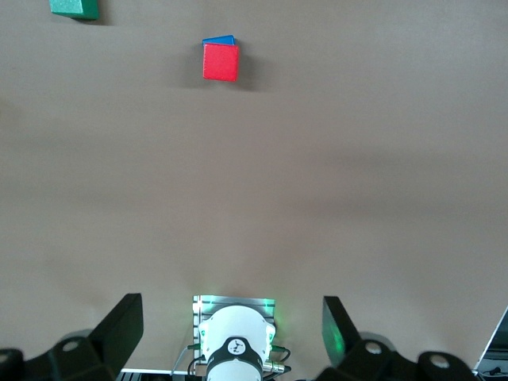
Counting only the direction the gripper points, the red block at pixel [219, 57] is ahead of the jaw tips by 313mm.
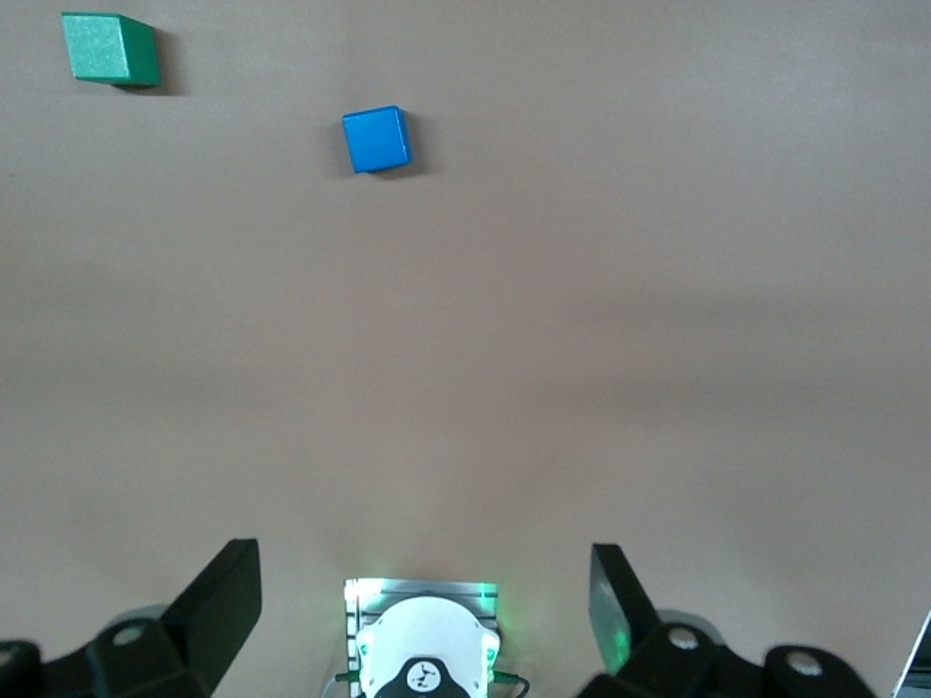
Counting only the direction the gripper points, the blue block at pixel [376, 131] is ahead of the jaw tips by 355mm.
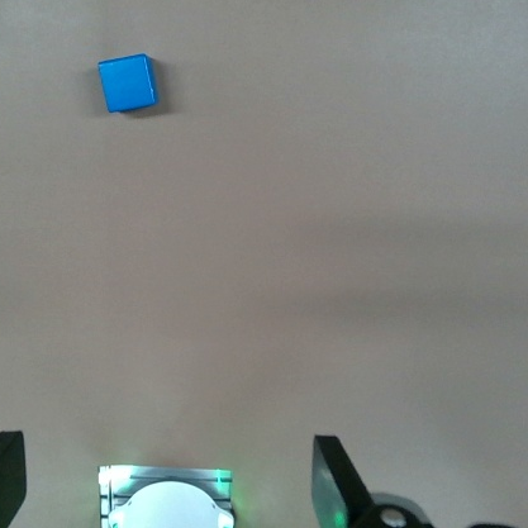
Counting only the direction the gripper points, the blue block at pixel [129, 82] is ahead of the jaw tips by 356mm.
